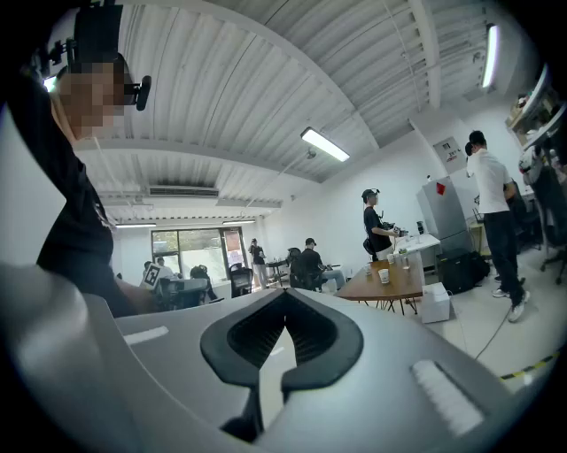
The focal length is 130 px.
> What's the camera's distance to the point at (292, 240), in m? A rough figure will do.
4.5
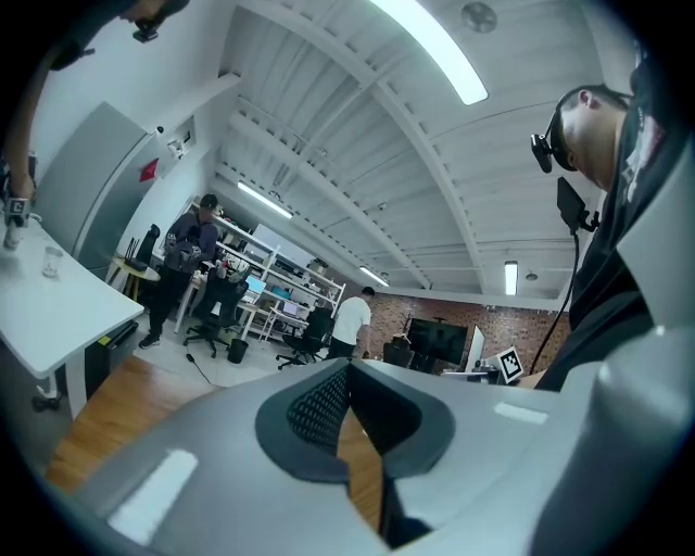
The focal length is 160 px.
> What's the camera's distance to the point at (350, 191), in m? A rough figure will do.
2.4
